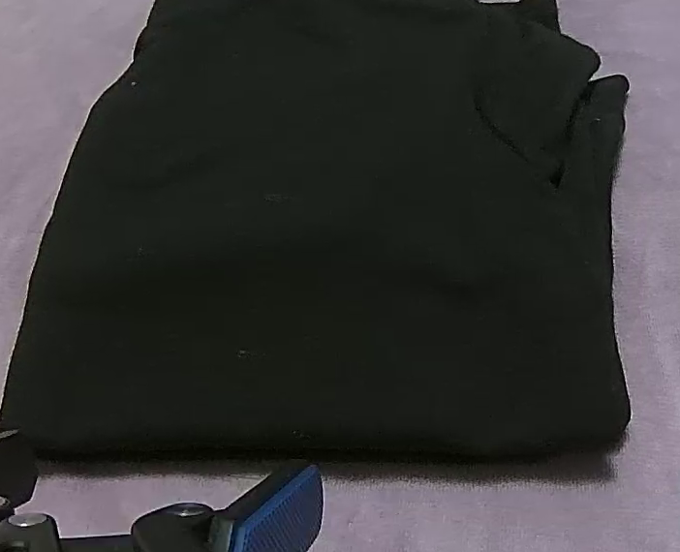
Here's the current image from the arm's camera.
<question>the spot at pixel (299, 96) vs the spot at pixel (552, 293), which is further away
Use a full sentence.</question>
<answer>Of the pair the spot at pixel (299, 96) and the spot at pixel (552, 293), the one farther out is the spot at pixel (299, 96).</answer>
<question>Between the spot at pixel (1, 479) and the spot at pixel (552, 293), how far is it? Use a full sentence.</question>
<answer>The spot at pixel (552, 293) and the spot at pixel (1, 479) sit about 16.7 centimetres from each other.</answer>
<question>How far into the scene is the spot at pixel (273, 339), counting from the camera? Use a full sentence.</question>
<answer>The camera sees the spot at pixel (273, 339) at a depth of 23.6 centimetres.</answer>
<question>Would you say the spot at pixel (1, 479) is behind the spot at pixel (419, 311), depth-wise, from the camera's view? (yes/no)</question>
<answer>no</answer>
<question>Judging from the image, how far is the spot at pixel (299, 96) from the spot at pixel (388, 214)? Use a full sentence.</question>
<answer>The straight-line distance between the spot at pixel (299, 96) and the spot at pixel (388, 214) is 8.6 centimetres.</answer>
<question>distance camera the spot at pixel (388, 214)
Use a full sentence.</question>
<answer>The estimated depth of the spot at pixel (388, 214) from the camera is 24.9 centimetres.</answer>
